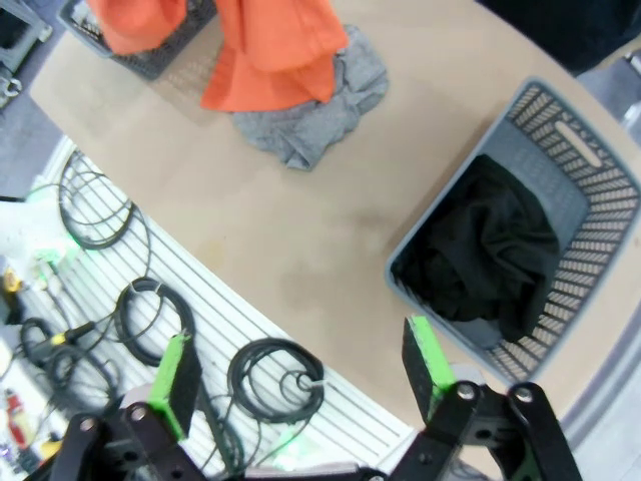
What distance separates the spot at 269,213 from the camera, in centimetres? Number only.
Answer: 49.8
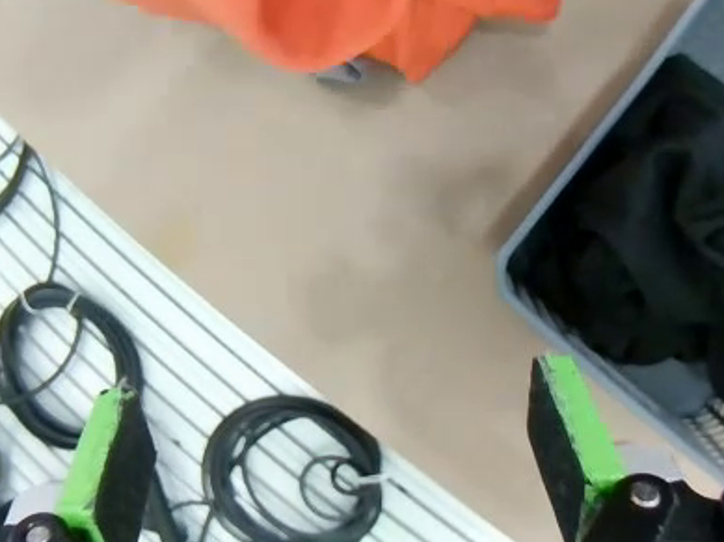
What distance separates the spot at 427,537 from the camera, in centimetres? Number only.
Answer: 65.1
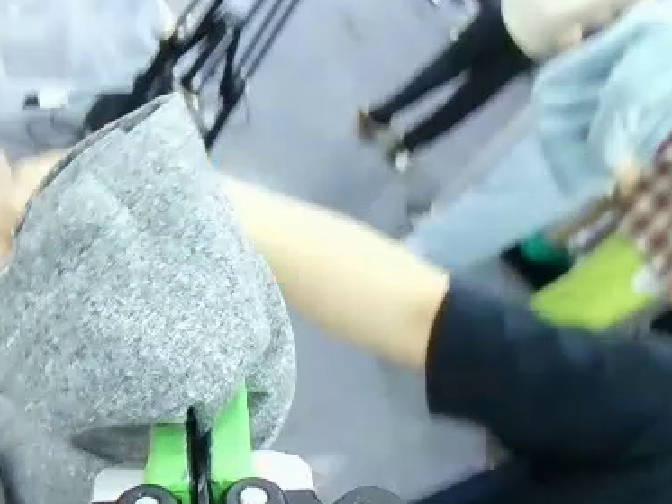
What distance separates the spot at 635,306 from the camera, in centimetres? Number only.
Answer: 197.2
